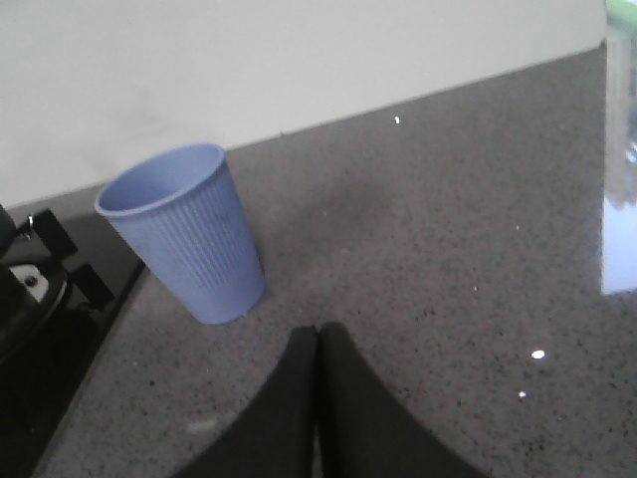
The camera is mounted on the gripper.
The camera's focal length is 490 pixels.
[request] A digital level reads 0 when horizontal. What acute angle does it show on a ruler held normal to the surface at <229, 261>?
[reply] roughly 9°
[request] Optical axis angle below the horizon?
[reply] roughly 34°
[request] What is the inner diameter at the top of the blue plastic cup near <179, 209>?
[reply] roughly 76mm
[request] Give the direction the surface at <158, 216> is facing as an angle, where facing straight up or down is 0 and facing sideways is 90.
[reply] roughly 80°
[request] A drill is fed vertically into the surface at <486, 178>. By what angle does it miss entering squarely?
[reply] roughly 0°
